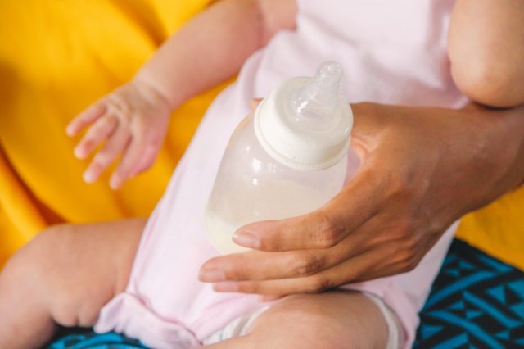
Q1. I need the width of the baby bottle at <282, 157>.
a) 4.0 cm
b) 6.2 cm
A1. b

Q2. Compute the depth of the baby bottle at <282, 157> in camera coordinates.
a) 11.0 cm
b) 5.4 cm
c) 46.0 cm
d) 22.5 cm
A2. c

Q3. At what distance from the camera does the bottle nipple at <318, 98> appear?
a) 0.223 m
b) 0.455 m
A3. b

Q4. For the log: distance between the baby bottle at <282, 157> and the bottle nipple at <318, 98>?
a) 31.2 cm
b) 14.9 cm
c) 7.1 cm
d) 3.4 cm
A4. d

